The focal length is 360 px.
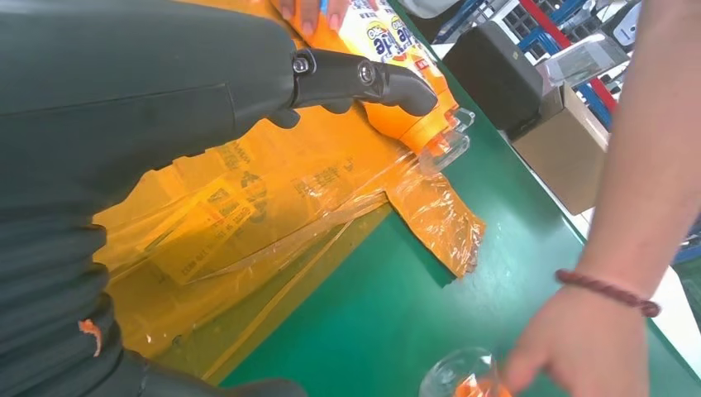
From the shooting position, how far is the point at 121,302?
0.564 ft

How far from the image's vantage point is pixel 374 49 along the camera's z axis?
0.384 m
